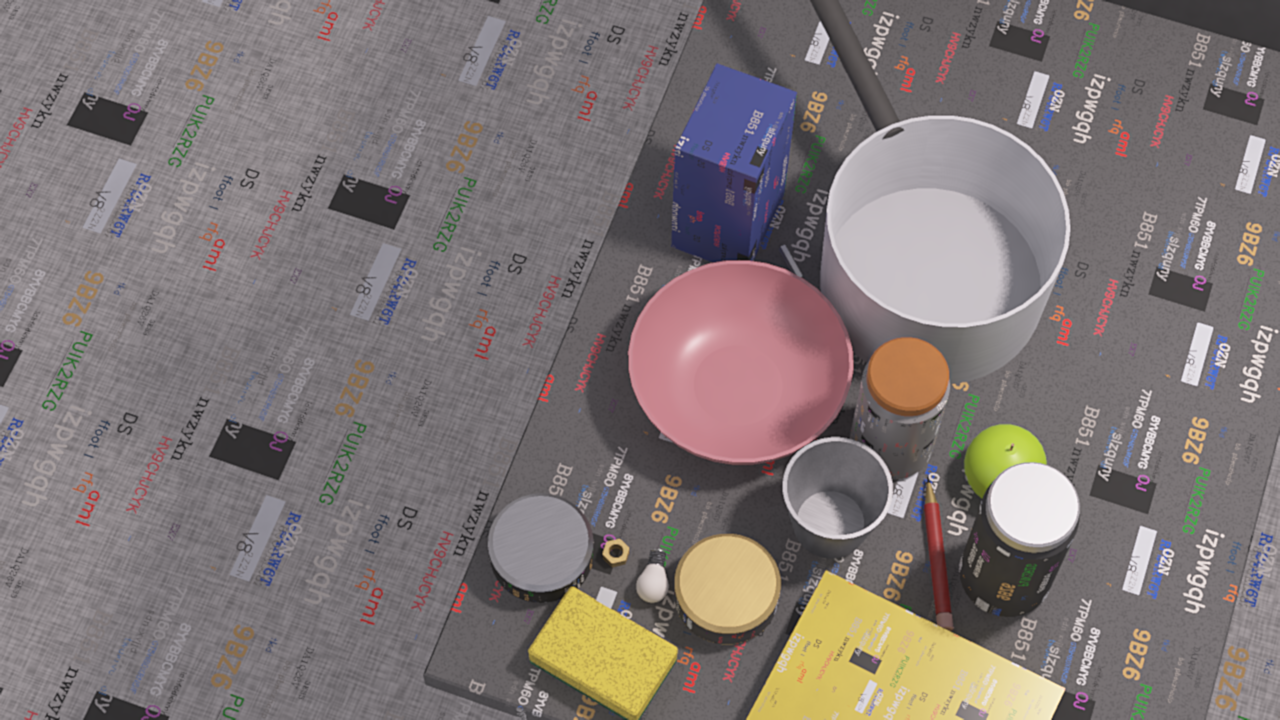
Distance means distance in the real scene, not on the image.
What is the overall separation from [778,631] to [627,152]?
48.50 inches

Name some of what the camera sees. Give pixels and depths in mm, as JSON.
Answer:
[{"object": "sponge", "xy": [603, 655], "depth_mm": 1847}, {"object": "cup", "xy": [836, 495], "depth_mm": 1934}]

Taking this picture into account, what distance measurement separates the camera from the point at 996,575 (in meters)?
1.819

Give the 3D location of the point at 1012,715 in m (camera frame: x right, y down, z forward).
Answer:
(0.290, 0.277, 1.820)

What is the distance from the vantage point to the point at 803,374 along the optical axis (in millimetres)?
1977

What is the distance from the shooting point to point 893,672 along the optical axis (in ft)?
6.019

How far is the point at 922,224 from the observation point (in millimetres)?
2048

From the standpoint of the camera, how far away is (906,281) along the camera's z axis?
202.3 cm

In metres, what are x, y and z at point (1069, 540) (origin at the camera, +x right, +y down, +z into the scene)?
(0.327, 0.137, 1.776)

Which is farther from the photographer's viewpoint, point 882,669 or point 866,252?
point 866,252

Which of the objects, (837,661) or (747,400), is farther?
(747,400)

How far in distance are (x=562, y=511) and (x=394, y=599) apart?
890 millimetres

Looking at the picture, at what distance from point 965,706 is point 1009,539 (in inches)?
5.94

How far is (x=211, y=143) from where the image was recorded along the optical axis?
3.012m

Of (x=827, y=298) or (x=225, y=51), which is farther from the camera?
(x=225, y=51)

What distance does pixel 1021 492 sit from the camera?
5.818ft

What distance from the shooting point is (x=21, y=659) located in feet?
8.871

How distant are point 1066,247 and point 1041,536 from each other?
27.7 centimetres
